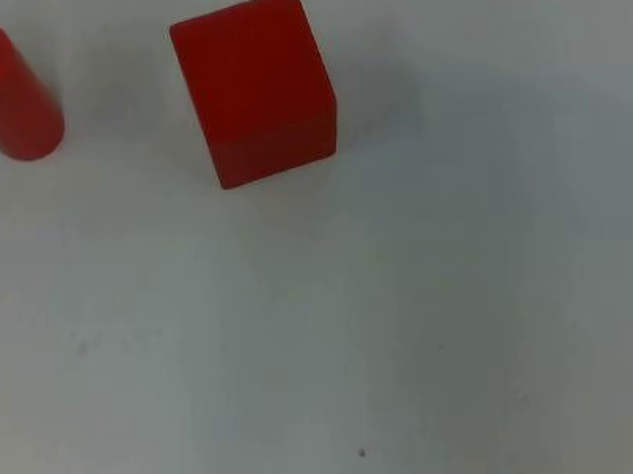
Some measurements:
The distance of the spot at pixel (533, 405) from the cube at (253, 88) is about 6.1 inches.
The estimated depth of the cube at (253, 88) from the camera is 13.5 inches.
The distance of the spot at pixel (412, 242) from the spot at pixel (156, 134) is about 4.4 inches.
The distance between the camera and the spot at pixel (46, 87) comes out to 15.8 inches.
